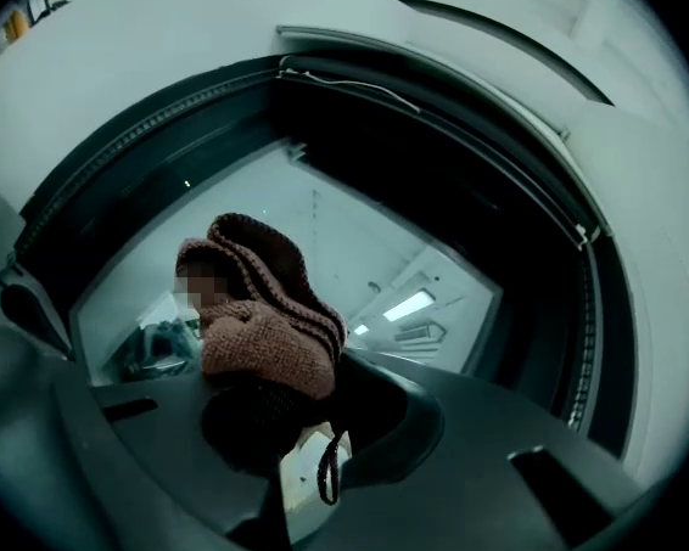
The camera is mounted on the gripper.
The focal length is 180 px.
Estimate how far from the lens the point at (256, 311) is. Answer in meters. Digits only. 0.066
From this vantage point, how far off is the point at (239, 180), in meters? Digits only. 0.420
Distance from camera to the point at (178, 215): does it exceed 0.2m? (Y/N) Y
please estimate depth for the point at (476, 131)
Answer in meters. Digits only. 0.184
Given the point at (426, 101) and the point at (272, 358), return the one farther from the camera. point at (426, 101)
